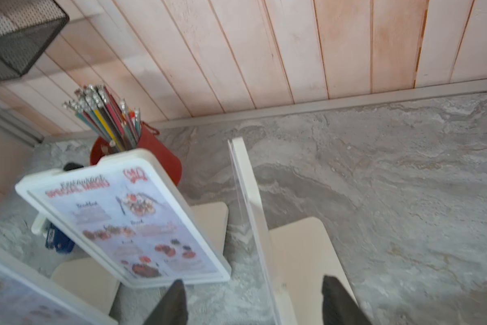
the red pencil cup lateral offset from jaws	left by 147 mm
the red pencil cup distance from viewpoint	488 mm
